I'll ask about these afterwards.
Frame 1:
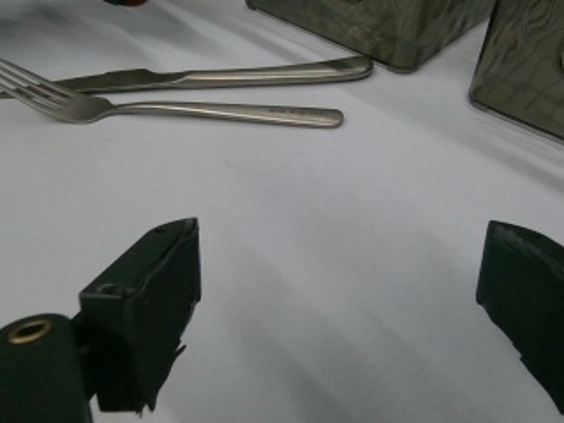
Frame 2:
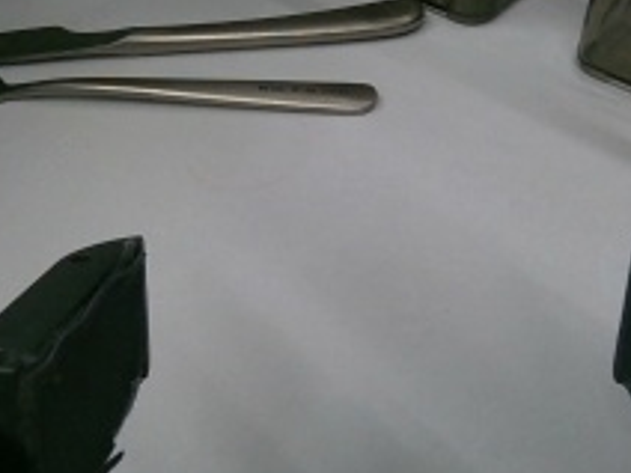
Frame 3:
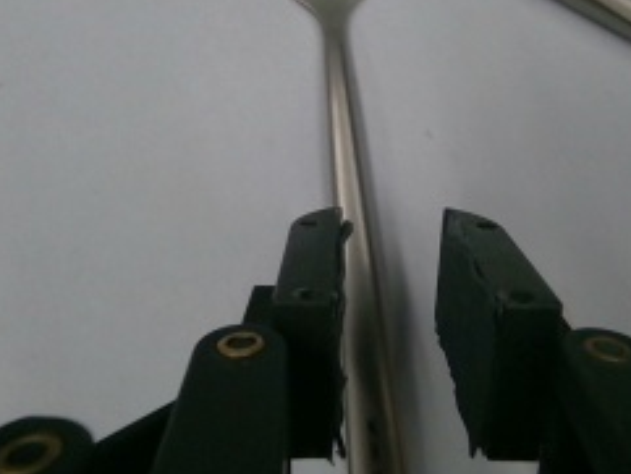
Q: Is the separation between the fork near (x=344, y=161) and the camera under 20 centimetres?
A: yep
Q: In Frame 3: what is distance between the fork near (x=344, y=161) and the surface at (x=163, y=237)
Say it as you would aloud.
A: four centimetres
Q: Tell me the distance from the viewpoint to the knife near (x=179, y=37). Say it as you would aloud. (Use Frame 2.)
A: twenty-three centimetres
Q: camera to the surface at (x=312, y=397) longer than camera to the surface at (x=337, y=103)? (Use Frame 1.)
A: nope
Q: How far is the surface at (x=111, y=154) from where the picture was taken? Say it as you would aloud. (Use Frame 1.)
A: twenty centimetres
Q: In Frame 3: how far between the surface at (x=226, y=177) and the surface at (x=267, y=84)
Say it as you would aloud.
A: two centimetres
